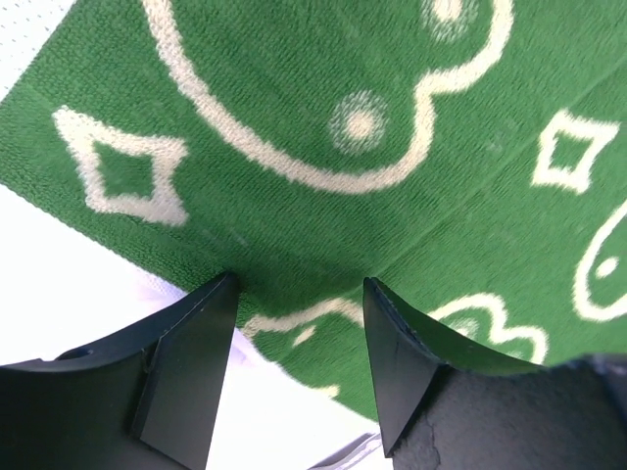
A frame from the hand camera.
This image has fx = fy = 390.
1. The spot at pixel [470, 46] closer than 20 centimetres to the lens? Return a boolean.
true
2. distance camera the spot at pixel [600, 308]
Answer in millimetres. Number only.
207
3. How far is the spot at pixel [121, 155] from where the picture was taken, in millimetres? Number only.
121
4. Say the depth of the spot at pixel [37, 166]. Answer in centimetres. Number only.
11.8
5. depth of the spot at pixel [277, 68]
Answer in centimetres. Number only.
11.9
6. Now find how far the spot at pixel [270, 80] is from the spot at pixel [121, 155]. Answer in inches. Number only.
2.1
